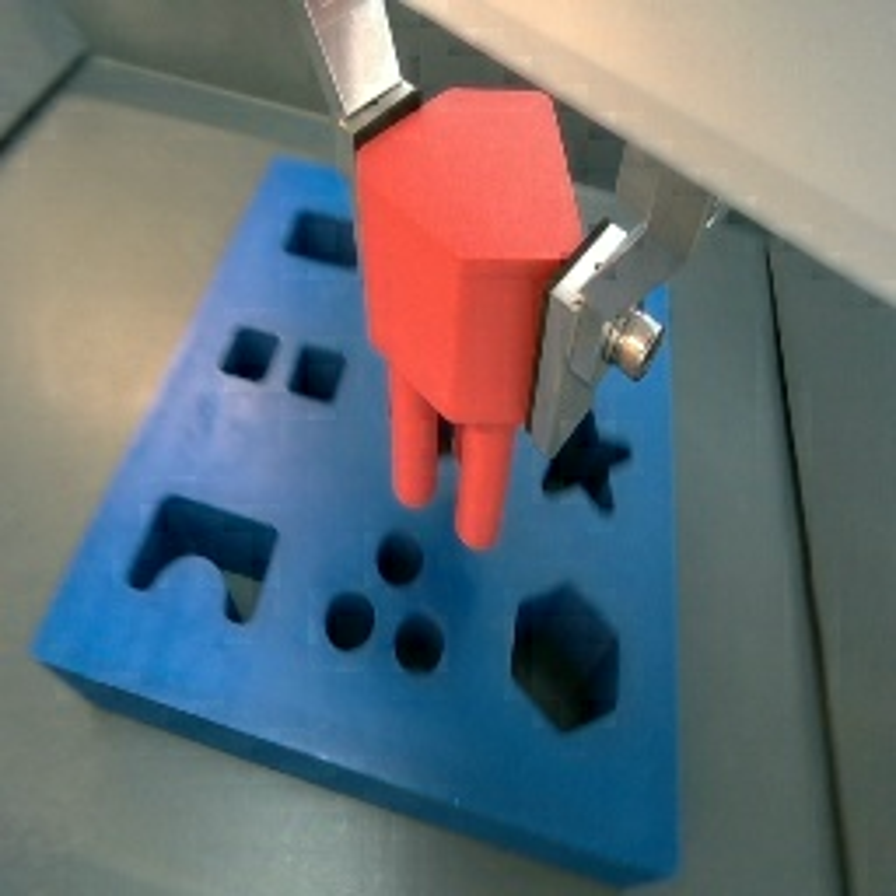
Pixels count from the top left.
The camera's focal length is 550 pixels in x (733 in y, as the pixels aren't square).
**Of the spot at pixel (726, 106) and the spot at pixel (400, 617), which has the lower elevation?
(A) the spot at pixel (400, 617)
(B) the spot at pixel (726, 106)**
(A) the spot at pixel (400, 617)

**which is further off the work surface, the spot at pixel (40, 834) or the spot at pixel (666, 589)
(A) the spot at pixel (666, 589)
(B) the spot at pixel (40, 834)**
(A) the spot at pixel (666, 589)

